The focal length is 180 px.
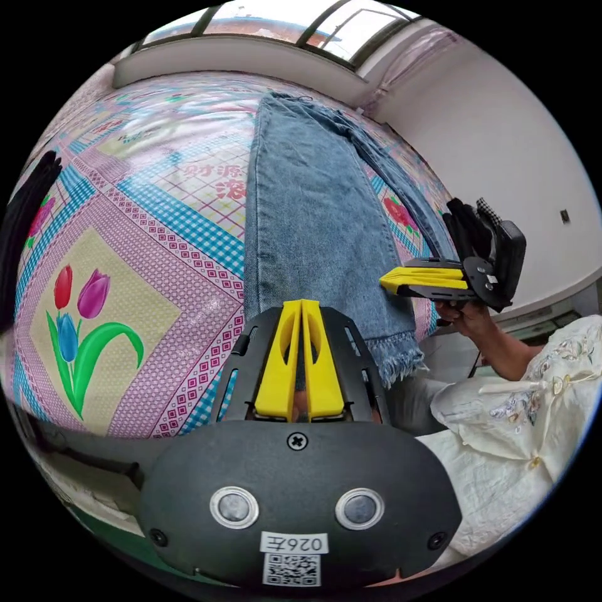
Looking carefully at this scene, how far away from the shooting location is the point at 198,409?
0.11 m

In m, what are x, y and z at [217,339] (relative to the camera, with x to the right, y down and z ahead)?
(-0.072, 0.028, 0.138)

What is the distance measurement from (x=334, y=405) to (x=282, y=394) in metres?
0.02

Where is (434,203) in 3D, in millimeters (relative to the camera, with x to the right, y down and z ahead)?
(725, -565, 708)

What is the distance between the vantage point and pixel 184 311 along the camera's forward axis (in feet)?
0.43

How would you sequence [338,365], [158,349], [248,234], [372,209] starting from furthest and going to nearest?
[372,209], [248,234], [158,349], [338,365]

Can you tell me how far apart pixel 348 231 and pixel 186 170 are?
0.813 ft

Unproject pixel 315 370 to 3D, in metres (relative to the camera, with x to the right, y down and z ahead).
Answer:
(0.006, 0.029, 0.077)

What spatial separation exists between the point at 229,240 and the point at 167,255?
6.4cm

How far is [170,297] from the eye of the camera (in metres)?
0.13

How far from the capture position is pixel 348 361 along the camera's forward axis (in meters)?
0.08

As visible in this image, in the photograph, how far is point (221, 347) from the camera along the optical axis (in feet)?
0.45

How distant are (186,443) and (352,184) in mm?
416

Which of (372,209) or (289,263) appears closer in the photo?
(289,263)

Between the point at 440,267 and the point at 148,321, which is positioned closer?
the point at 148,321

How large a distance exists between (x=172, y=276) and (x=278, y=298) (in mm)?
101

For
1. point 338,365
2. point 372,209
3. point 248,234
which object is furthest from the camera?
point 372,209

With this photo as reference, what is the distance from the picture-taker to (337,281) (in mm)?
203

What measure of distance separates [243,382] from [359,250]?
0.752 feet

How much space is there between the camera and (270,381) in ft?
0.24

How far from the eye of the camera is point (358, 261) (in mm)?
232

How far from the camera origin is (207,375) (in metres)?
0.13

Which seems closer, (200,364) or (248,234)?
(200,364)
